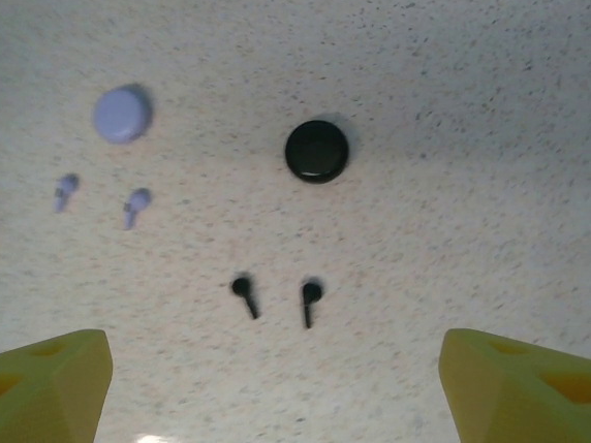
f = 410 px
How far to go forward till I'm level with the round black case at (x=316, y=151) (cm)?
21.8
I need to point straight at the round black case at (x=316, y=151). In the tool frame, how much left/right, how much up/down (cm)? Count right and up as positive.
[3.4, -2.9]
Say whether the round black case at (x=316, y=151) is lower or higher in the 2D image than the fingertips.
higher
